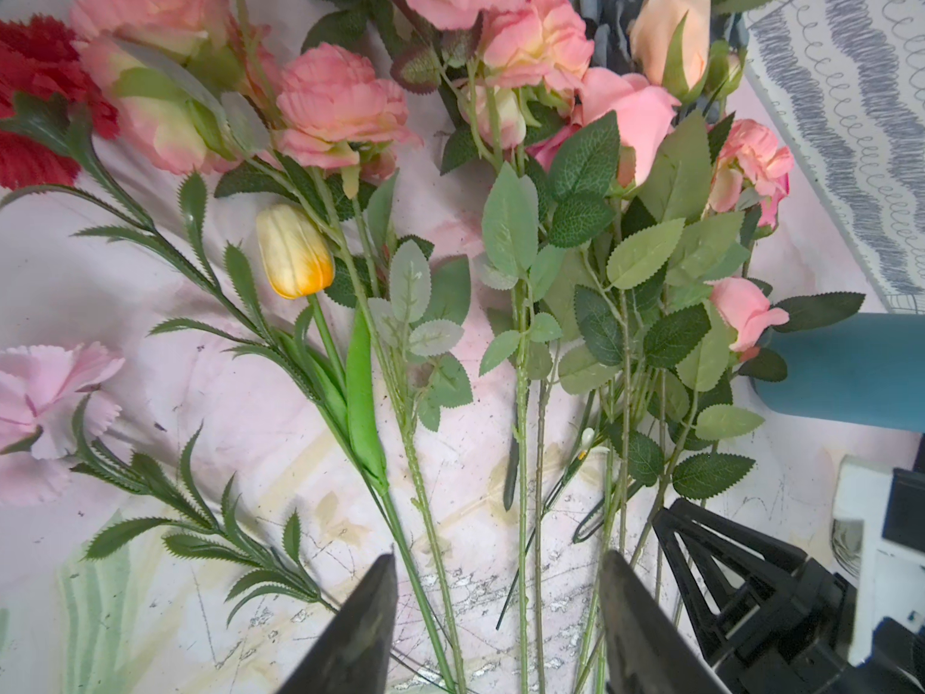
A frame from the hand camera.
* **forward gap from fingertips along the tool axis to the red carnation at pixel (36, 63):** 0.105 m
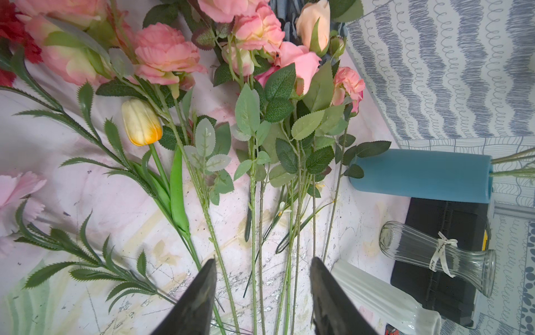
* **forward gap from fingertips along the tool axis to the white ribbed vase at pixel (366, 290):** 0.159 m
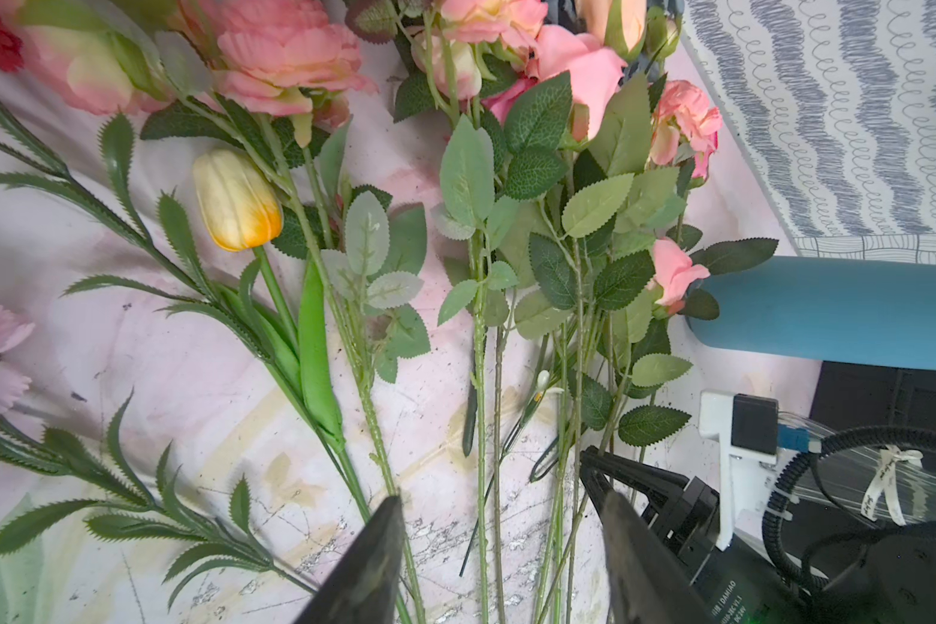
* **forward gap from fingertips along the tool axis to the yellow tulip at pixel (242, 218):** 0.116 m
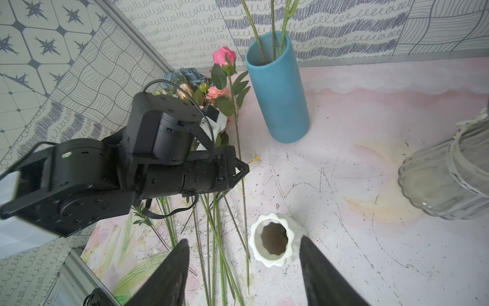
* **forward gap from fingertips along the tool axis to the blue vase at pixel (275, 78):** 0.211 m
